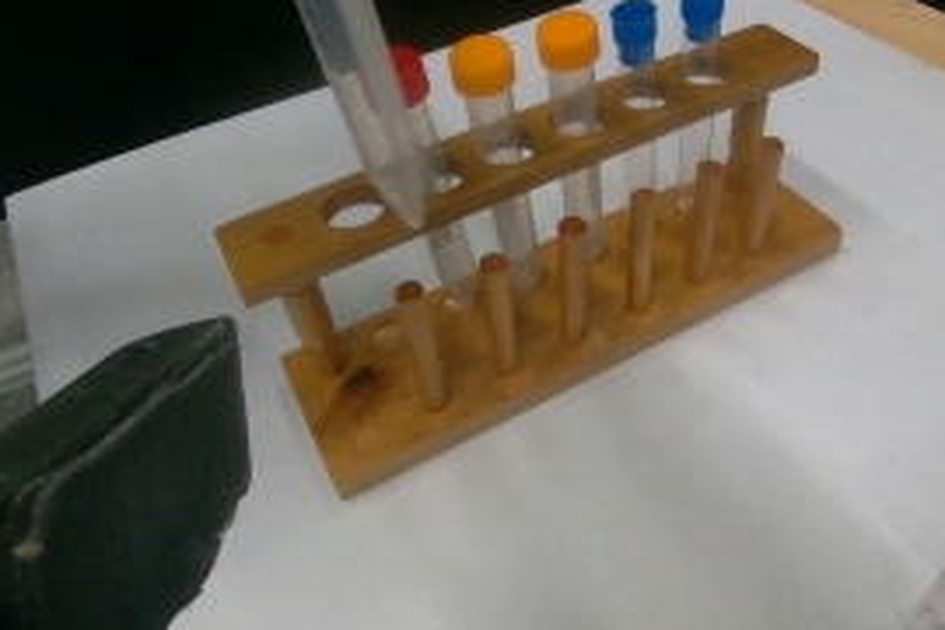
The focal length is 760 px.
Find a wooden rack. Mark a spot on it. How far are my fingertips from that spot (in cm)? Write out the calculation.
Where the fingertips would meet: pixel (598, 347), depth ≈ 11.2 cm
Wooden rack: pixel (614, 313), depth ≈ 31.1 cm
Ahead = object depth − fingertip depth = 31.1 − 11.2 = 19.9 cm
Right of the fingertips ≈ 2.2 cm
Down from the fingertips ≈ -0.2 cm
Straight-line distance = √(ahead² + right² + down²) = √(19.9² + 2.2² + (-0.2)²) = 20.0 cm
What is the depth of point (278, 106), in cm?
47.5
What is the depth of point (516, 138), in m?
0.269
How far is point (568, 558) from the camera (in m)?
0.256
